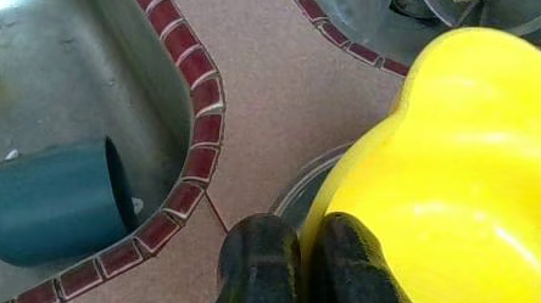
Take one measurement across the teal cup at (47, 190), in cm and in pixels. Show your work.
Real size: about 7.3 cm
Opposite edges: (40, 151), (61, 258)
Apparent size = sqrt((61 - 40)^2 + (258 - 151)^2) = 109 px
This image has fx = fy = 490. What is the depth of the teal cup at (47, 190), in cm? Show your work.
Distance from the camera = focal length * real size / apparent size = 490 * 7.3 / 109 = 32.8 cm
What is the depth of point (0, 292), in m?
0.346
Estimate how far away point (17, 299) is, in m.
0.216
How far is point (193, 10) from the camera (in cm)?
26.0
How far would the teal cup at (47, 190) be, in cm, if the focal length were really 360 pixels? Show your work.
Distance from the camera = focal length * real size / apparent size = 360 * 7.3 / 109 = 24.1 cm
